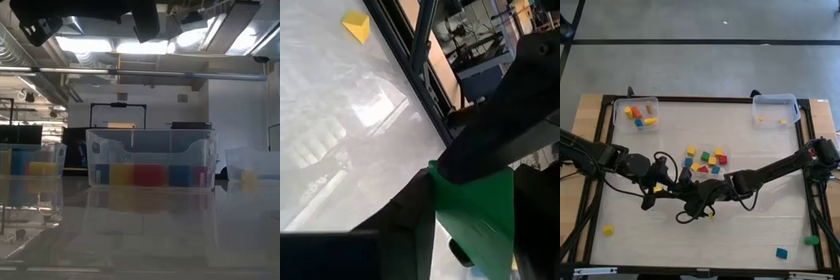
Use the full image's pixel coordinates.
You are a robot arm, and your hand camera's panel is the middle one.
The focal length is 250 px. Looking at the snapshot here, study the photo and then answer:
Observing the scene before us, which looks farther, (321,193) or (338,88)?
(338,88)

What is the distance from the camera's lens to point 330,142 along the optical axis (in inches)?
11.21

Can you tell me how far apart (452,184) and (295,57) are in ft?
0.854

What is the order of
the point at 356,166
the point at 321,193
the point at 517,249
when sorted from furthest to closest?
the point at 356,166
the point at 321,193
the point at 517,249

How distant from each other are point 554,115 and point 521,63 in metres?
0.034

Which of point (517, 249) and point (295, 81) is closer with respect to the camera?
point (517, 249)

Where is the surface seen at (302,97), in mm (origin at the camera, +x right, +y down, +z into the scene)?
(-121, -44, 273)

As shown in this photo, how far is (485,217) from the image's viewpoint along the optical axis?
8.0 cm

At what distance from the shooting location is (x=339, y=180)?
28.2 centimetres

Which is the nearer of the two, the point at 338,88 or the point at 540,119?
the point at 540,119

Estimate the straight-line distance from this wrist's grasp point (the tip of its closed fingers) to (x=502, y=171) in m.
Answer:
0.029

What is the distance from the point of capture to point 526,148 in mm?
80

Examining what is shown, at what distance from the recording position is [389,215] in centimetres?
6.7

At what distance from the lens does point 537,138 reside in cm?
8.0

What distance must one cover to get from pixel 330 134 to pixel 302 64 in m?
0.081

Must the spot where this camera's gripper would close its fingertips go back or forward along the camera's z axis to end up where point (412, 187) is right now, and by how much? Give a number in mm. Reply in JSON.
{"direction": "back", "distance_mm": 23}

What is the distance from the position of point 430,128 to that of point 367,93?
0.141 metres

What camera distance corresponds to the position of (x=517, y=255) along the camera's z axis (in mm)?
77

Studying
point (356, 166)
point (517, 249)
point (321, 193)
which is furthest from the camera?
point (356, 166)

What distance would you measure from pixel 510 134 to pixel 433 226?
45 millimetres

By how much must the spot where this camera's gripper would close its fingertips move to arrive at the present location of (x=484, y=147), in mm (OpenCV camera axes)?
(1, -17, -31)

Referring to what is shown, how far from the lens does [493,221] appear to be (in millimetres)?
79

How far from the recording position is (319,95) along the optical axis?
0.948ft

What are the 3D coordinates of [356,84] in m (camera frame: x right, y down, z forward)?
(-0.082, -0.073, 0.337)

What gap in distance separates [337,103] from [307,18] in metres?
0.104

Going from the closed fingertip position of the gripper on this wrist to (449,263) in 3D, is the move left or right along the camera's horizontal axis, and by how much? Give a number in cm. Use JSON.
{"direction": "right", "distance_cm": 2.9}

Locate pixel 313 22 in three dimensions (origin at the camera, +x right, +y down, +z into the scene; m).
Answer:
(-0.125, -0.138, 0.306)
